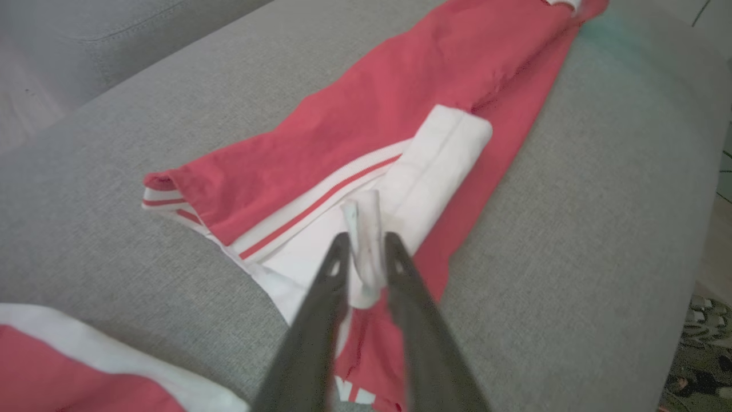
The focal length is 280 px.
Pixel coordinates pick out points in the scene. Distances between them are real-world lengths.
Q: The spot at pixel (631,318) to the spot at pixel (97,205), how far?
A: Around 35.6 centimeters.
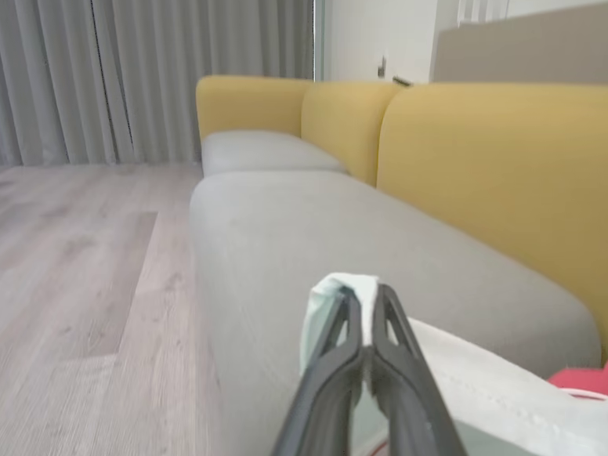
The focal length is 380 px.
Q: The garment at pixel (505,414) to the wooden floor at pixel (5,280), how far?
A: Around 165.9 centimeters.
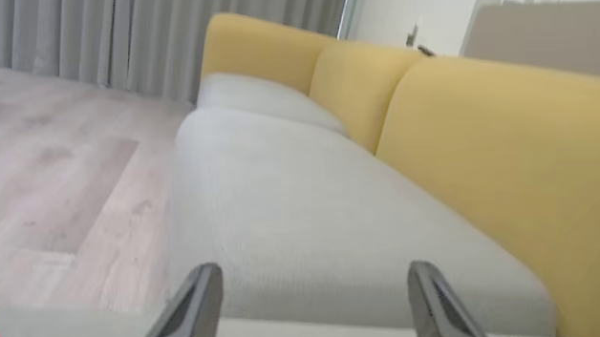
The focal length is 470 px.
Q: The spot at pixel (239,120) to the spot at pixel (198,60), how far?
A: Around 244.9 centimeters.
